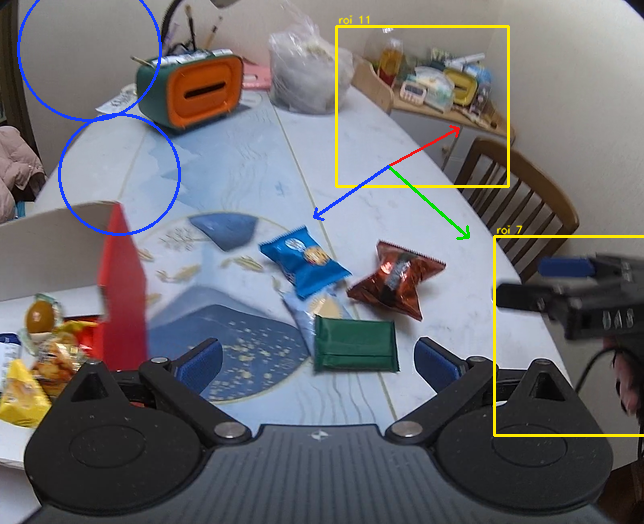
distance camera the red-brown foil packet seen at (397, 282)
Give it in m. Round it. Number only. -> 0.29
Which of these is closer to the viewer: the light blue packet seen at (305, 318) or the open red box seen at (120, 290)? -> open red box
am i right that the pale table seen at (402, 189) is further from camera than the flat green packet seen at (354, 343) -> Yes
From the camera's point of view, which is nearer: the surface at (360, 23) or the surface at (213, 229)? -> surface at (213, 229)
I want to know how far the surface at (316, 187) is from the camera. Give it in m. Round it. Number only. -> 0.45
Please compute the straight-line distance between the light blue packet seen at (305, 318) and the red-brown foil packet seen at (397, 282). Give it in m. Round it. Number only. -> 0.10
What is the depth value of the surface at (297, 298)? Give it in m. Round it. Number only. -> 0.30
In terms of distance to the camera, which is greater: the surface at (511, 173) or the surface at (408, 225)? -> surface at (511, 173)
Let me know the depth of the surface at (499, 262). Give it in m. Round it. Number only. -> 0.43
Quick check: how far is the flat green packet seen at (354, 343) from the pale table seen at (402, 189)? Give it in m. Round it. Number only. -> 0.33
